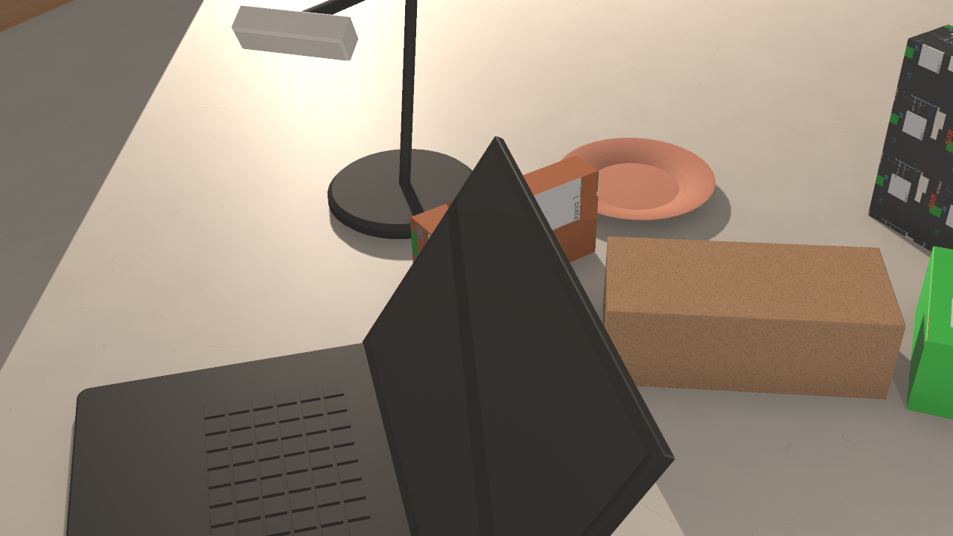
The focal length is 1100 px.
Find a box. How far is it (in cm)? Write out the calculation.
Location: (753, 316)
Endpoints: (603, 308), (904, 324)
Apparent size = √((904 - 603)² + (324 - 308)²) = 301 px
Actual size ≈ 23.1 cm
Depth = focal length · actual size / apparent size = 1100 · 23.1 / 301 = 84.4 cm
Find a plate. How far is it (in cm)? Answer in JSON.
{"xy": [646, 178], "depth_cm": 117.0}
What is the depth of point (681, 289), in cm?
89.0
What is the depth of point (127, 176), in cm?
119.9
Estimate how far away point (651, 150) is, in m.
1.203
